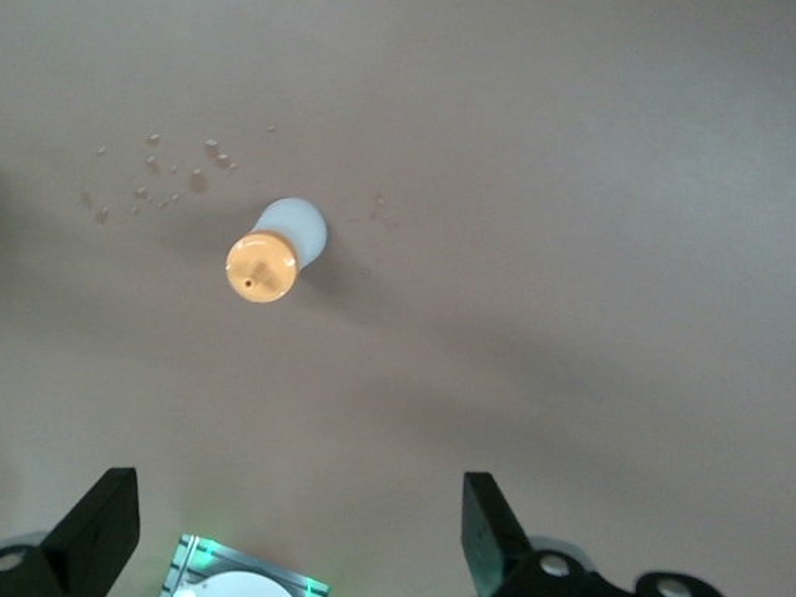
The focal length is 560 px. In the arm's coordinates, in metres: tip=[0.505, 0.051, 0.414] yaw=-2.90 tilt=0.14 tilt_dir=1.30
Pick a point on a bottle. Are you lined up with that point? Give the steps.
Bottle: pixel (269, 255)
Going straight down, the gripper lands at: (355, 242)
Gap right in the picture ≈ -0.057 m
Gap up in the picture ≈ 0.019 m (as if seen from straight overhead; perspective puts the point's pixel below the landing spot)
Picture right, in the arm's axes = (cos(yaw), sin(yaw)) = (cos(-2.90), sin(-2.90)) = (-0.971, -0.239)
Picture up, in the arm's axes = (-sin(yaw), cos(yaw)) = (0.239, -0.971)
Move = gap right × picture right + gap up × picture up = -0.057 × (-0.971, -0.239) + 0.019 × (0.239, -0.971) = (0.060, -0.005) m
New position = tip + move = (0.505, 0.051) + (0.060, -0.005) = (0.565, 0.046) m
Length of the move = √(0.060² + (-0.005)²) = 0.060 m
Lined up (within 0.02 m)? 0.060 ≥ 0.02, so no
